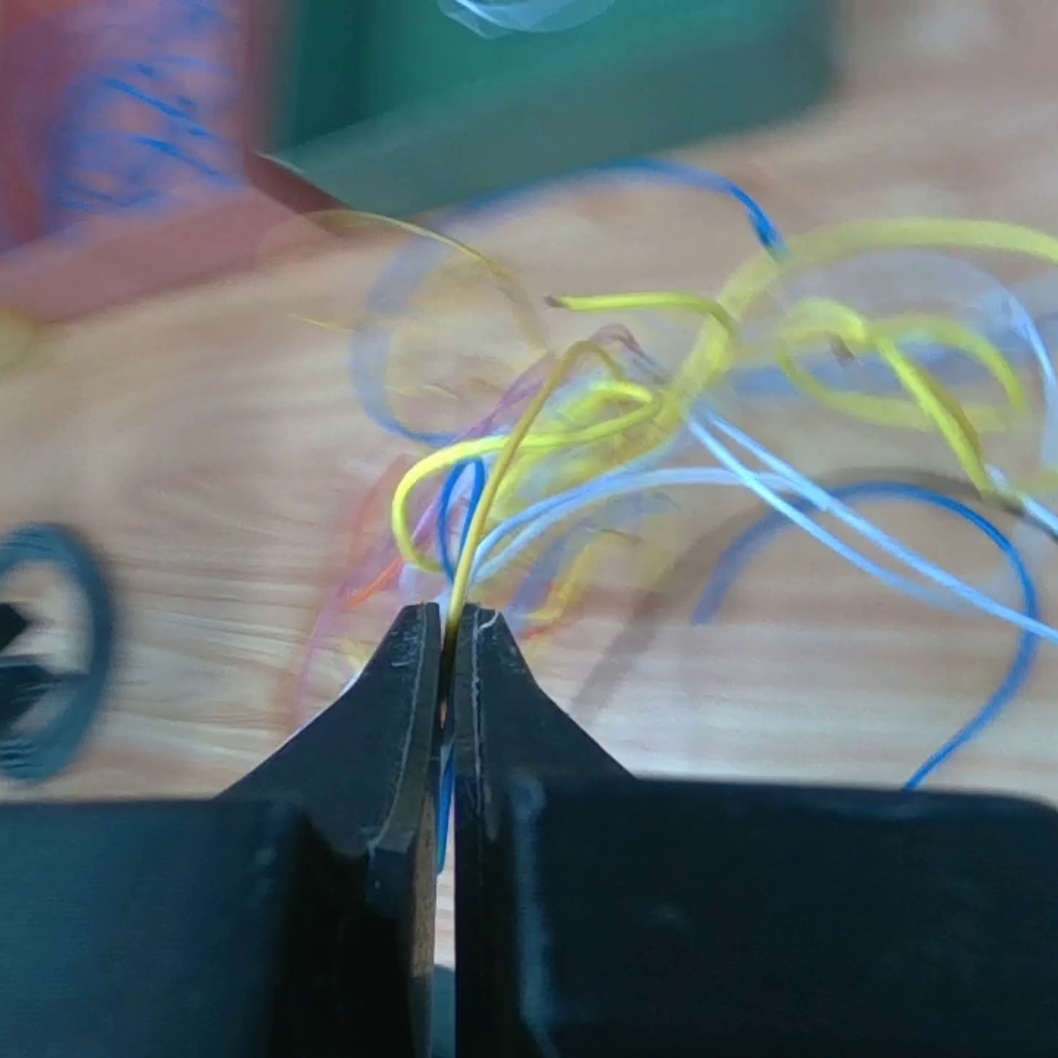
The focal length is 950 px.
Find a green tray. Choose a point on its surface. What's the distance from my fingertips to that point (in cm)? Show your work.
Where the fingertips would meet: at (441, 635), depth: about 14.9 cm
Green tray: at (650, 97), depth: about 27.5 cm
Forward = object depth - fingertip depth = 27.5 - 14.9 = 12.6 cm
Right of the fingertips: about 6.1 cm
Down from the fingertips: about -14.2 cm
Total distance = sqrt(forward^2 + right^2 + down^2) = sqrt(12.6^2 + 6.1^2 + (-14.2)^2) = 19.9 cm
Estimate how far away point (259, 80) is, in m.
0.35
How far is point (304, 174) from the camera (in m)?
0.33
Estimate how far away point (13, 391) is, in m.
0.51
